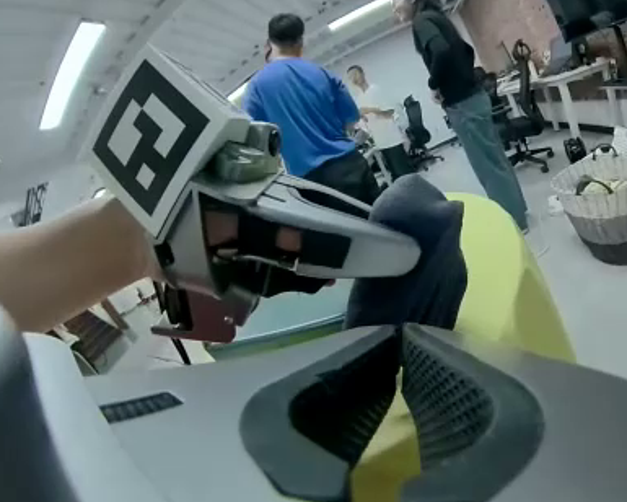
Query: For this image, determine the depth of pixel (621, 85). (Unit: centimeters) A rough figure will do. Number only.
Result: 51
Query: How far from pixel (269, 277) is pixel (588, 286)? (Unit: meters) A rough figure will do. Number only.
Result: 1.29
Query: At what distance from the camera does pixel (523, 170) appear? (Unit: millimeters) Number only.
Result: 1680
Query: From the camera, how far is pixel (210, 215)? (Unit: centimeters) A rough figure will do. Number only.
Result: 13
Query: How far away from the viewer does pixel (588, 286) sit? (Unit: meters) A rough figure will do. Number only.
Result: 0.65
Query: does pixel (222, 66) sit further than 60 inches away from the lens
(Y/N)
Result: Y.
